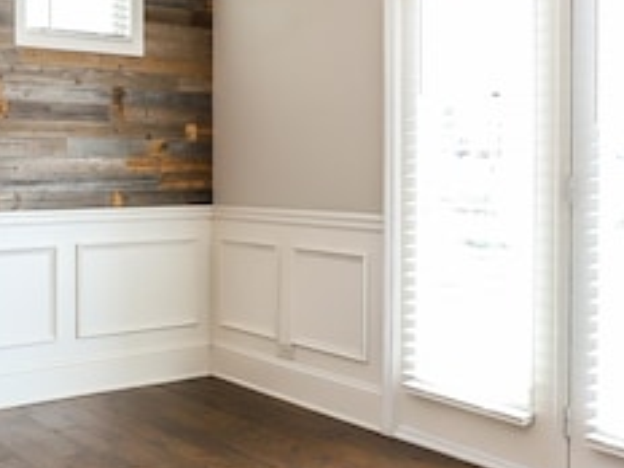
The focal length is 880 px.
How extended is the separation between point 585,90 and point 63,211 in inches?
104

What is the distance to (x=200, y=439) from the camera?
400cm

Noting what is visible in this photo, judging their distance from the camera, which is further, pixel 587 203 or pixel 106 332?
pixel 106 332

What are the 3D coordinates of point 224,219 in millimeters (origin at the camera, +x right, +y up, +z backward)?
(-516, 92, -5067)

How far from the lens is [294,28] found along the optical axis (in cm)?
453

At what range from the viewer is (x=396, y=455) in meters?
3.90

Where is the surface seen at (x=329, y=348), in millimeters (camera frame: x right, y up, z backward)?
(66, -549, -4450)

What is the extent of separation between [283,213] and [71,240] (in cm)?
113

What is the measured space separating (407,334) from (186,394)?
4.46 feet

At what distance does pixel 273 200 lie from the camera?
475 cm

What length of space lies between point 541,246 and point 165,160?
229 cm

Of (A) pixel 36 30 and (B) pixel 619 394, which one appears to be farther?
(A) pixel 36 30

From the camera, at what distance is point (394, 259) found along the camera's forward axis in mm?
4077

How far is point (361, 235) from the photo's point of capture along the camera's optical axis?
424 cm

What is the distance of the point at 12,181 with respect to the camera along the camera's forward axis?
4.36 meters

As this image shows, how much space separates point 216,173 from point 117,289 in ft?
2.94

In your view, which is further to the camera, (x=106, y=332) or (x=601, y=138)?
(x=106, y=332)

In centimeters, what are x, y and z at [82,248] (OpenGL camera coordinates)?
(-123, -8, -463)

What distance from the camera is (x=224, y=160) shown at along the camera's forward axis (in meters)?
5.06

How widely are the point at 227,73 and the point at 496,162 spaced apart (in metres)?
1.93

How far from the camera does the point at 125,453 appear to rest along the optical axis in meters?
3.78
